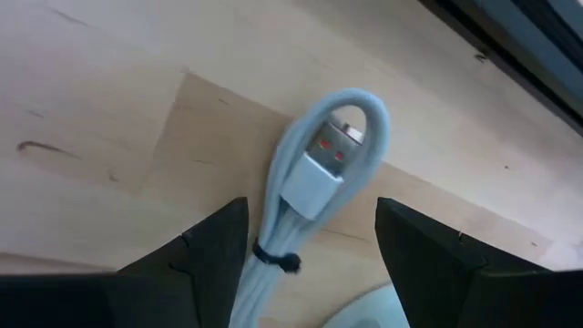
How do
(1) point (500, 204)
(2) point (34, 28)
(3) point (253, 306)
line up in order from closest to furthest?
(2) point (34, 28) < (3) point (253, 306) < (1) point (500, 204)

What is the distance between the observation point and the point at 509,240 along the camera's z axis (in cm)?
16.3

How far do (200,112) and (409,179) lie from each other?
0.292 ft

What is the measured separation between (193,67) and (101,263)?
0.076 m

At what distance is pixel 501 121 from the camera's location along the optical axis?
12.8 cm

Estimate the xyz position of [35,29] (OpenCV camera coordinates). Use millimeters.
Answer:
(-65, -34, 75)

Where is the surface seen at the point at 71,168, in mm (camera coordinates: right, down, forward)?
(-67, 2, 90)

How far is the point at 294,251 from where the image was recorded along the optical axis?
11.9 cm

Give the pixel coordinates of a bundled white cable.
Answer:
[310, 195]

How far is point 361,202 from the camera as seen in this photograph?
0.125 metres

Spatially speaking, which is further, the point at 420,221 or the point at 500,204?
the point at 500,204

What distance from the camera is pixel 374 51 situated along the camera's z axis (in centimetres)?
10.1

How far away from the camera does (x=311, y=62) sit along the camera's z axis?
0.317 ft

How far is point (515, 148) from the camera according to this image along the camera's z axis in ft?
0.449

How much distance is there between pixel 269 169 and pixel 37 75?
71 millimetres

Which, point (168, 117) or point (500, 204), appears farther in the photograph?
point (500, 204)

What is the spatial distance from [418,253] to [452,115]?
0.067 m

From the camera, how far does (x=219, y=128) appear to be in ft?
0.319
